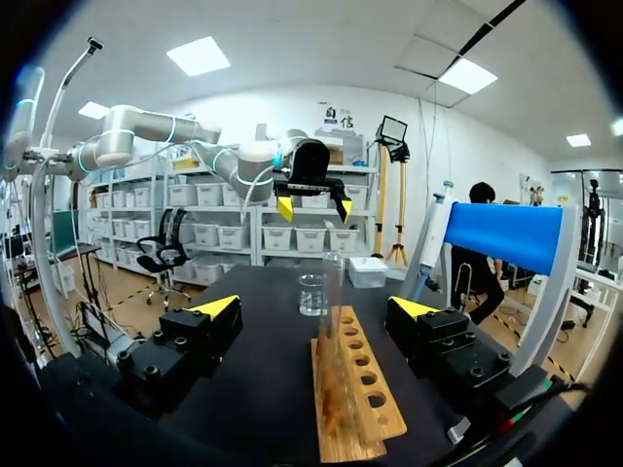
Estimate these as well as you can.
How far into the scene is the rack at (355, 389), counting from the camera, in metres? Format: JSON
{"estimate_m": 0.15}

What distance is the surface at (328, 269) from the camera at, in metres? Format: JSON
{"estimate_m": 0.18}

How far is the surface at (187, 266) from me, looking through this camera, in metres? Format: JSON
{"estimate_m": 1.97}

Please estimate how far the surface at (328, 269) lies from the surface at (429, 121). (in metres) Format: JSON
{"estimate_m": 3.09}

